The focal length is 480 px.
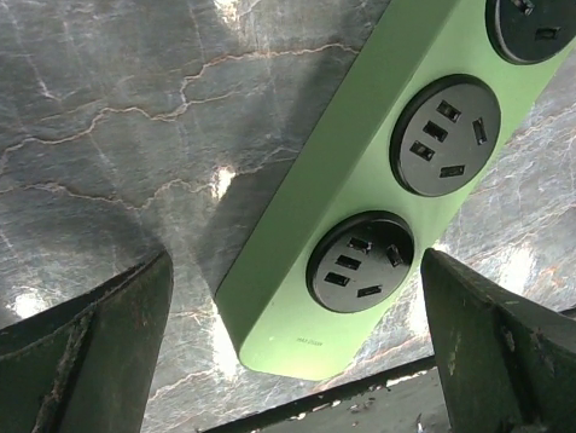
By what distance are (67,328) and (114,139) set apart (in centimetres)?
5.7

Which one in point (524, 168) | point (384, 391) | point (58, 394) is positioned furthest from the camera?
point (384, 391)

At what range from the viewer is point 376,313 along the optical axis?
16.8 centimetres

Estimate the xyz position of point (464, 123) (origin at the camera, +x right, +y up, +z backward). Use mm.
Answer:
(51, 27, -134)

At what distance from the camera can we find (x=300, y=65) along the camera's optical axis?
137 mm

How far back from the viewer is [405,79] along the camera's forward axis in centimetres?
12.5

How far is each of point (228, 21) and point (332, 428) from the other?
206 mm

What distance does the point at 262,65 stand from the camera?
0.435ft

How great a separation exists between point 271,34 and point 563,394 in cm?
10.7

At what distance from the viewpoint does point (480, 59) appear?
128mm

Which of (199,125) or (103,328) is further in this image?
(199,125)

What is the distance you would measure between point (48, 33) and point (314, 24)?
68 millimetres

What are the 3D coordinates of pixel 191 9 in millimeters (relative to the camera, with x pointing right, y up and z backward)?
(-24, 52, -118)

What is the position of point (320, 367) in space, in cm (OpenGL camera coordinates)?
(1.2, -5.4, -17.0)

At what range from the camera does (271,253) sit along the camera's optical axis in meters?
0.148

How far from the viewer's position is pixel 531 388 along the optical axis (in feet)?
0.256

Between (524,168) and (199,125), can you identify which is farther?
(524,168)

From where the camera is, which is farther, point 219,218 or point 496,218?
point 496,218

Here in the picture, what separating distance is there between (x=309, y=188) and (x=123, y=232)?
2.25 inches

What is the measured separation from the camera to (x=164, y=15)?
0.380 feet

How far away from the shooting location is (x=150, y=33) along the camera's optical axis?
4.60 inches

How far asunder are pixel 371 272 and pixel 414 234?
0.020 meters

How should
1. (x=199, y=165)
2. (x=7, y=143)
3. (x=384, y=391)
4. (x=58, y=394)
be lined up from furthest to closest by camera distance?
(x=384, y=391)
(x=199, y=165)
(x=7, y=143)
(x=58, y=394)
